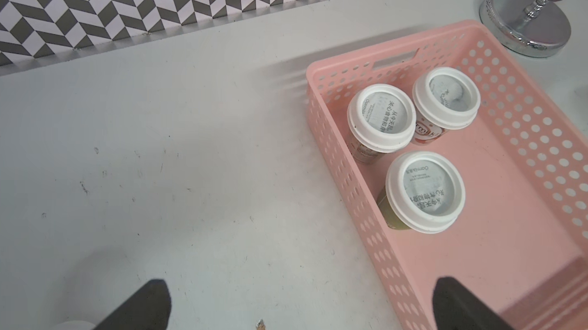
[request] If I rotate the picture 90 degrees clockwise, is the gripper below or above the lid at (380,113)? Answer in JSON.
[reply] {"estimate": "above"}
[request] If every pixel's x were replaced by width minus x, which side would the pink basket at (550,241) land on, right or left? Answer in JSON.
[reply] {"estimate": "left"}
